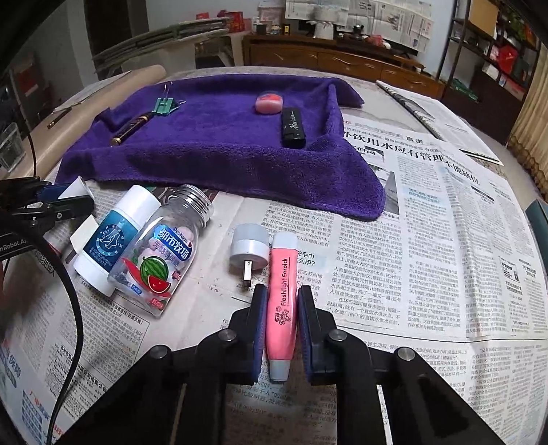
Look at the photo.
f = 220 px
Comparing how far the spot at pixel (x=288, y=188) and the spot at pixel (x=377, y=292) are from the camera, the nearer is the spot at pixel (x=377, y=292).
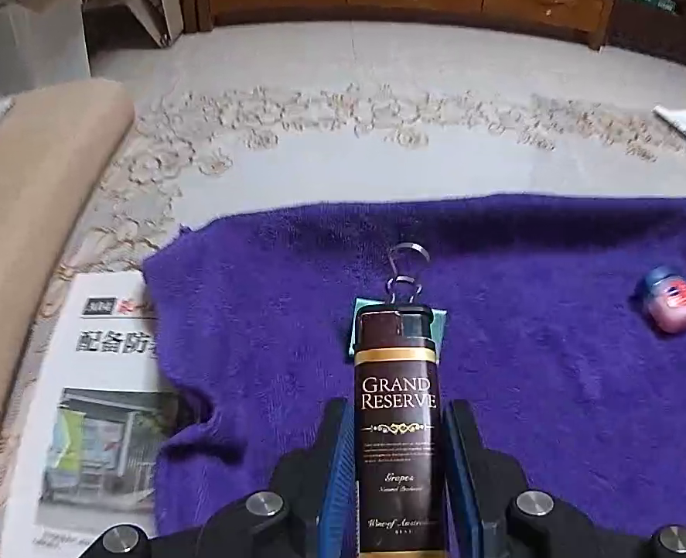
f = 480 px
Comparing how far the spot at pixel (x=63, y=429) and the spot at pixel (x=53, y=511) are from the camera, the nearer is the spot at pixel (x=53, y=511).
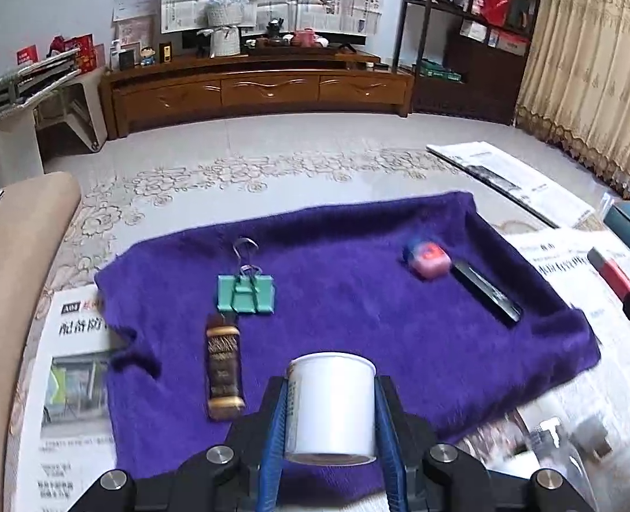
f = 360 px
Comparing how far the spot at pixel (x=568, y=199) and the spot at pixel (x=301, y=413) are from the camera, the nearer is the spot at pixel (x=301, y=413).
